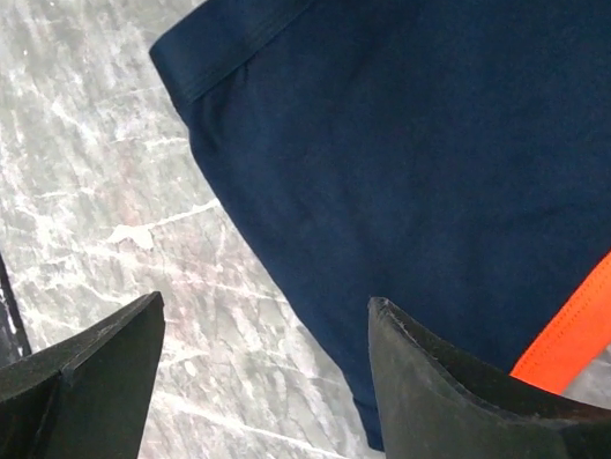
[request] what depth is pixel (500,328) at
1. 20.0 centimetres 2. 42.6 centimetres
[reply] 1
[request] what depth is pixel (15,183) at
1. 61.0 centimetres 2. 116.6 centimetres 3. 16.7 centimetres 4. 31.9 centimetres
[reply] 4
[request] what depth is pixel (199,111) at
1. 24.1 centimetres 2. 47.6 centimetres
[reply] 1
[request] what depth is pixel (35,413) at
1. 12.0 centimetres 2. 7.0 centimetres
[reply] 2
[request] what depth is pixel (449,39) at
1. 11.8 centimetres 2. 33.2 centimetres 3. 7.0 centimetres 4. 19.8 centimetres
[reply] 4
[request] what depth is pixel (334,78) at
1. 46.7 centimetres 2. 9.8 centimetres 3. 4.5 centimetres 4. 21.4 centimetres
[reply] 4
